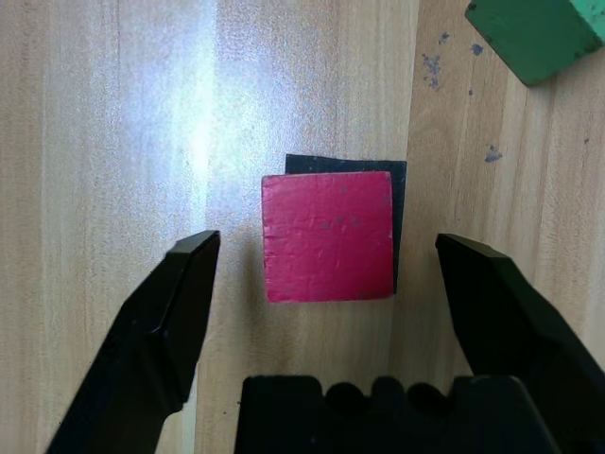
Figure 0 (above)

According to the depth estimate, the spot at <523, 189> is 155 millimeters from the camera.
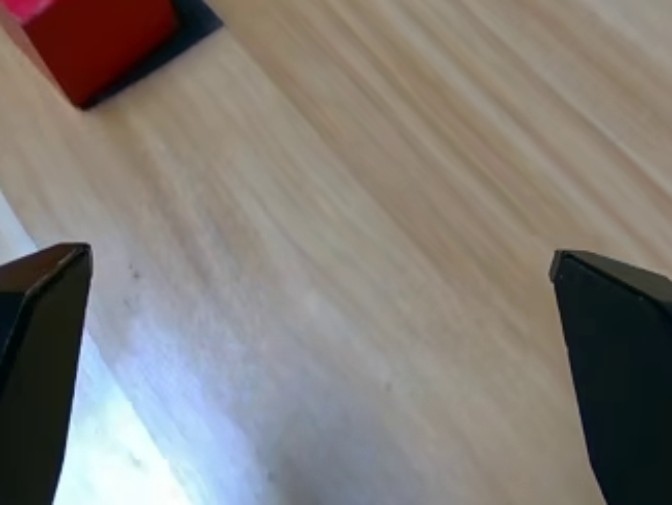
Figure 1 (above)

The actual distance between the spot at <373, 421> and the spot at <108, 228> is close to 88 millimeters.
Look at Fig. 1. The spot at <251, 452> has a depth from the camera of 195 millimeters.
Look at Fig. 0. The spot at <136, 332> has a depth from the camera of 77 millimeters.
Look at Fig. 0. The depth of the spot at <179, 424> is 166 millimeters.
